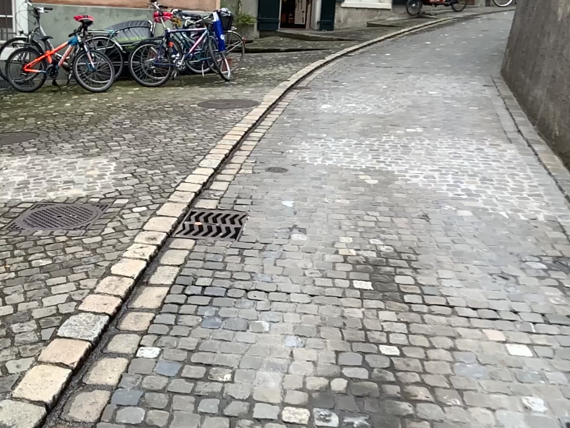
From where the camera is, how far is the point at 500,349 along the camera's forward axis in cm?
287

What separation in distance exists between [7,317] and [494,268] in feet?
7.87

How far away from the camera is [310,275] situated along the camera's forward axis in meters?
3.44

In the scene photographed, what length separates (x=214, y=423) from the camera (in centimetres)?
227

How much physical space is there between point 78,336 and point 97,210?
5.22ft

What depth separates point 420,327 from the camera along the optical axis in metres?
3.01

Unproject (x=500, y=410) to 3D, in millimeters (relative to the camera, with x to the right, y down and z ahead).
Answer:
(741, 676, 2463)

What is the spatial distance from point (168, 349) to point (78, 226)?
56.3 inches

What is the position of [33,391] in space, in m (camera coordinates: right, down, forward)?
(-0.85, 0.60, 2.29)

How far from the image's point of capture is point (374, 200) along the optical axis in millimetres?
4599

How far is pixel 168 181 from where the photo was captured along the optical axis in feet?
15.5

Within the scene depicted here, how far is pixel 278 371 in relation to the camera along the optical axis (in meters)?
2.59

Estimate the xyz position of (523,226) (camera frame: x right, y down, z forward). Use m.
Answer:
(1.44, 0.07, 4.29)

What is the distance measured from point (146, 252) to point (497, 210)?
7.69 ft

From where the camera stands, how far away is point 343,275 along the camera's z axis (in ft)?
11.4

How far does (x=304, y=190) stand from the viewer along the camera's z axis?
15.4 ft
